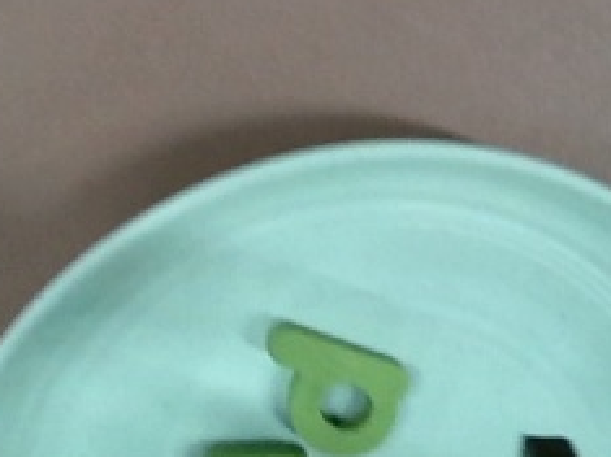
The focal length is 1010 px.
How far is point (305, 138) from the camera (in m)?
0.224
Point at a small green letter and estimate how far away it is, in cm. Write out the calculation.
Location: (331, 367)
Edge pixels: (309, 443), (345, 340)
Apparent size = sqrt((345 - 309)**2 + (443 - 340)**2) = 109 px
Physical size ~ 2.5 cm
Depth = focal length * physical size / apparent size = 1010 * 2.5 / 109 = 23.2 cm
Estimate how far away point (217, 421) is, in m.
0.224
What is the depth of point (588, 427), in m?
0.232
